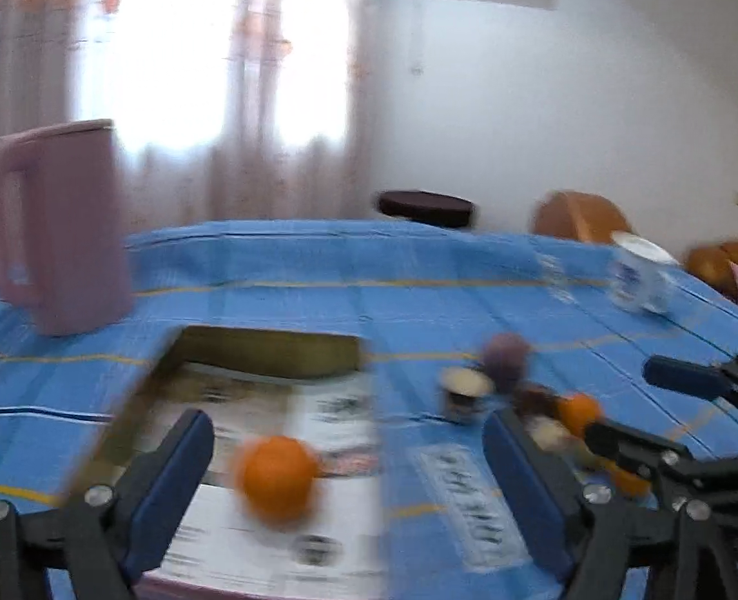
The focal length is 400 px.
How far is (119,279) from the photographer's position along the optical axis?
0.359m

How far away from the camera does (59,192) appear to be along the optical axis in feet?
0.897

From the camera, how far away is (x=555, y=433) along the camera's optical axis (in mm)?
222

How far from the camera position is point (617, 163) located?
2.147m

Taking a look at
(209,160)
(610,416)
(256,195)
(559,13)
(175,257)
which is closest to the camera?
(610,416)

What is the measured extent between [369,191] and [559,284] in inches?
90.07

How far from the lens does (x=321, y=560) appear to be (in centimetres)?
16.3

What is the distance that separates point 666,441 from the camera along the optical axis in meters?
0.123

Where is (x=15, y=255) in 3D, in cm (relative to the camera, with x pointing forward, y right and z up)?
(24.2, -31.2, 4.2)

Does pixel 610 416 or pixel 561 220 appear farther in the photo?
pixel 561 220

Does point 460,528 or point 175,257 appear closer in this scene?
point 460,528

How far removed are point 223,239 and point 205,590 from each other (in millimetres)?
433

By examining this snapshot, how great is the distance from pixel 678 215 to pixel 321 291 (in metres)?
2.837

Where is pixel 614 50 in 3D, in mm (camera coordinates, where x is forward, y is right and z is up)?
(1860, 1670, 1664)

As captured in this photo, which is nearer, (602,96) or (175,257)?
(175,257)

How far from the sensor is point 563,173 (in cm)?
230.5

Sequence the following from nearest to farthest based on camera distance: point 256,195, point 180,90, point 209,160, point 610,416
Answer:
point 610,416
point 180,90
point 209,160
point 256,195

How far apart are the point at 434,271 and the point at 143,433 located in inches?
15.63

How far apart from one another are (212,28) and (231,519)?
4.856ft

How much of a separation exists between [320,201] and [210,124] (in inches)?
38.74

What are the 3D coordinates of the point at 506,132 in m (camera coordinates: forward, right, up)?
(2.337, 0.924, 1.107)

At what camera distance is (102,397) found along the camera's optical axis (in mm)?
242

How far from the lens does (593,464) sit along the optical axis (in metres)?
0.222
